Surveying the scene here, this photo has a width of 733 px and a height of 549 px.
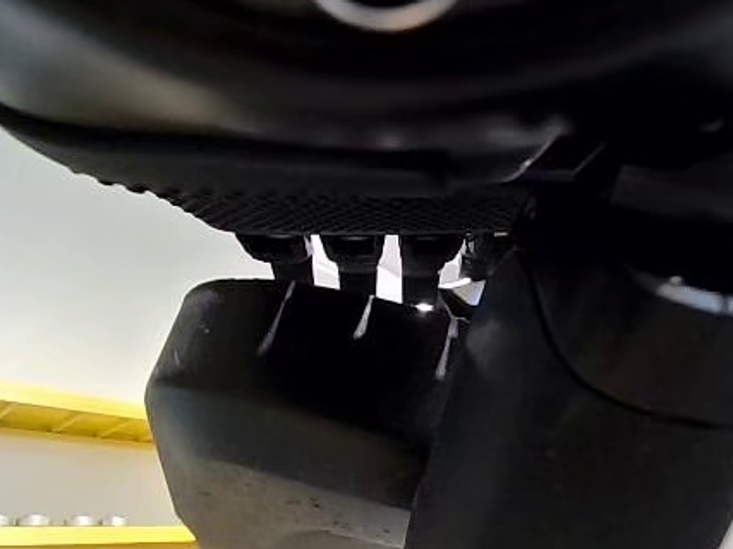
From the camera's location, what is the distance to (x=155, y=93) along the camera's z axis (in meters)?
0.06

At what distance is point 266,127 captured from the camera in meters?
0.06

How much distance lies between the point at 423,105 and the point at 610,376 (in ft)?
0.13

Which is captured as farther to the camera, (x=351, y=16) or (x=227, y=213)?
(x=227, y=213)

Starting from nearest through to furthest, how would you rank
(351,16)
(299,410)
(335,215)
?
(351,16), (335,215), (299,410)

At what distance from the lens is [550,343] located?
64mm

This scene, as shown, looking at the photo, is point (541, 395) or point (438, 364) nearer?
point (541, 395)

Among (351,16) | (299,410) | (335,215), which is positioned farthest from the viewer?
(299,410)

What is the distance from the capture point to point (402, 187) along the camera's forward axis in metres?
0.07

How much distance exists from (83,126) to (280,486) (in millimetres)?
78

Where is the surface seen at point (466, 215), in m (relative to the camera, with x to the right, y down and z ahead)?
(0.014, -0.008, 0.074)

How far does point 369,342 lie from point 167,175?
5.3cm

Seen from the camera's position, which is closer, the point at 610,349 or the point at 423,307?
the point at 610,349

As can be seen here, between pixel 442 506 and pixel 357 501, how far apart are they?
0.080 ft

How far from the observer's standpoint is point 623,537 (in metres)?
0.07

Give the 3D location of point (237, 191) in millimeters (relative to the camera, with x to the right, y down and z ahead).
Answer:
(-18, -11, 74)

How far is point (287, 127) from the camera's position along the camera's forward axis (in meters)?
0.06

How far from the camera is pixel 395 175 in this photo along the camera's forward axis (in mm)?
67

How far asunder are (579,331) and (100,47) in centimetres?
5.9

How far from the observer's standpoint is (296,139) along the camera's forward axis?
64 mm

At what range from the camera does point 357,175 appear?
0.07m

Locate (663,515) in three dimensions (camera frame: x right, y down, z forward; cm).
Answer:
(4.0, 3.3, 6.6)

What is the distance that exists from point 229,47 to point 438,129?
0.080 feet
